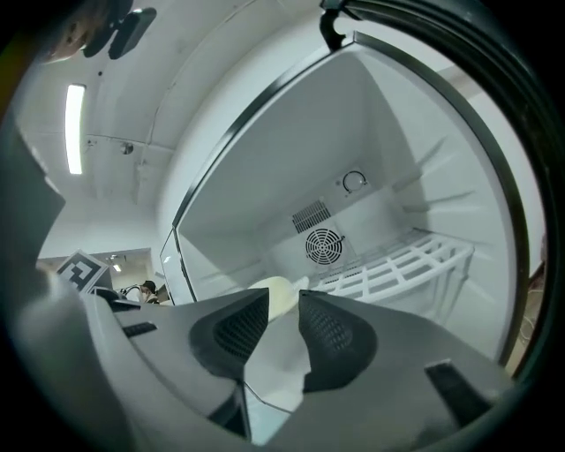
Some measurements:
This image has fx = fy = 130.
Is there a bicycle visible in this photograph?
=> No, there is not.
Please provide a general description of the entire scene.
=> The photograph is a wide-angle view in which a gripper with dark, ribbed fingertips faces the white interior of what appears to be a refrigerator or freezer. A white slatted rack and a round, dark vent are visible inside the compartment. To the left, a pale room with a bright ceiling light extends into the background, and a black-and-white square marker is visible.
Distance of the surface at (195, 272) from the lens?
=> 0.222 m.
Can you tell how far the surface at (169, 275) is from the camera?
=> 1.418 m.
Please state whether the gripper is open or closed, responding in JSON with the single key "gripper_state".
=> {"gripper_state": "open"}
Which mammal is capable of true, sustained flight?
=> The bat.
